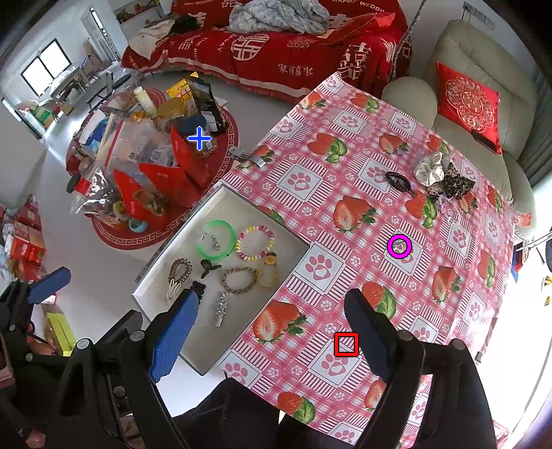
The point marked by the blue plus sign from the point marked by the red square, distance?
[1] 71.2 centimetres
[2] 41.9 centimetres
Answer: [1]
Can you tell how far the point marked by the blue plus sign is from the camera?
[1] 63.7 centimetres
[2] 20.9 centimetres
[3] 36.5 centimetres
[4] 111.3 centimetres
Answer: [1]
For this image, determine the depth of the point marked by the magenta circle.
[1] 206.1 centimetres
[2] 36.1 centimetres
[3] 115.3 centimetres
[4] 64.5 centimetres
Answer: [2]
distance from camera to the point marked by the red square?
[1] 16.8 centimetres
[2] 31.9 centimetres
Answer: [2]
